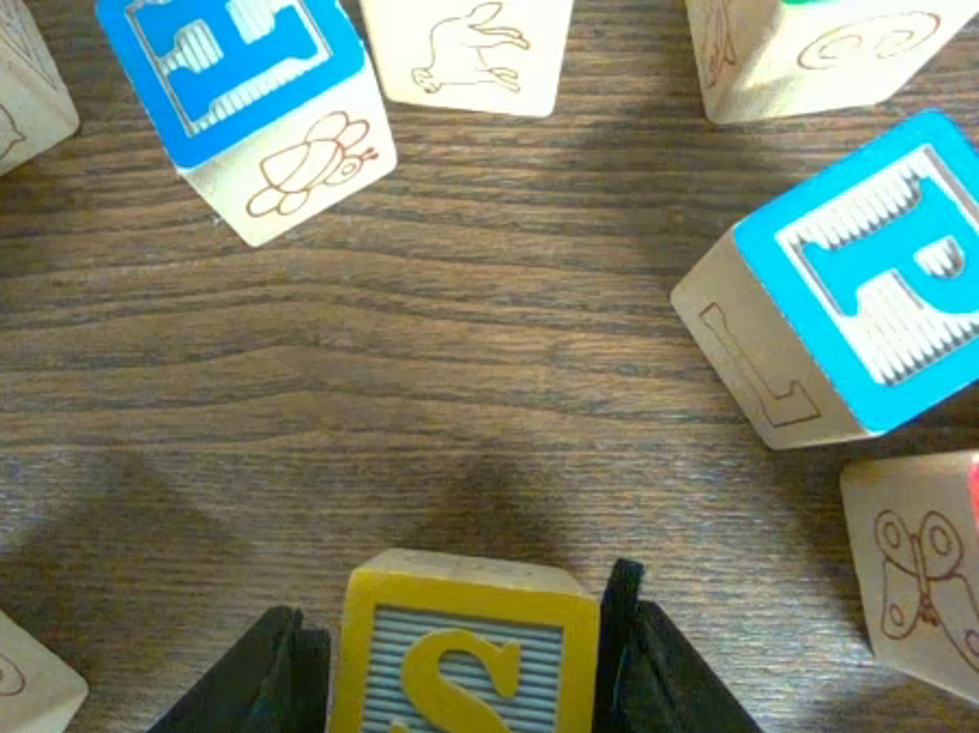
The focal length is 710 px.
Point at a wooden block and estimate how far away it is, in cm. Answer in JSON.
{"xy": [888, 283], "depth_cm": 8.7}
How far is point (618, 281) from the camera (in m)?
0.122
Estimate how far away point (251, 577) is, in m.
0.121
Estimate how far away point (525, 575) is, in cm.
9.0
